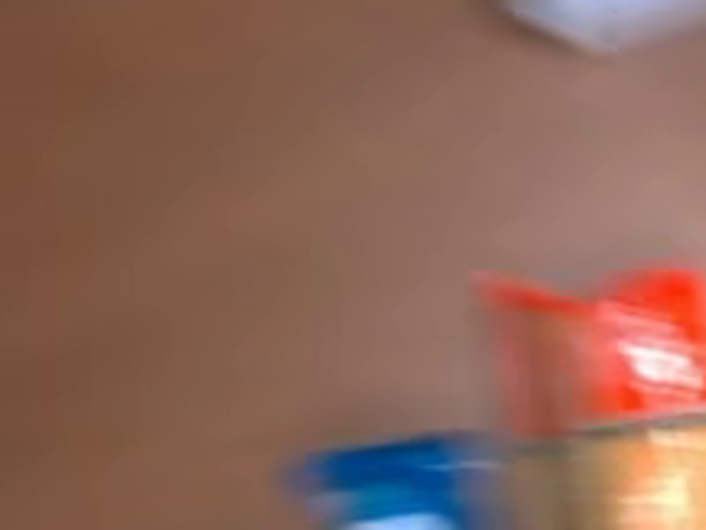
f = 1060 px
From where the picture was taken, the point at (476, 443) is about 0.415 meters away.
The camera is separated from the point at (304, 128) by 0.470 meters.
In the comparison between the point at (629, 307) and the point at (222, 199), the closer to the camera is the point at (629, 307).
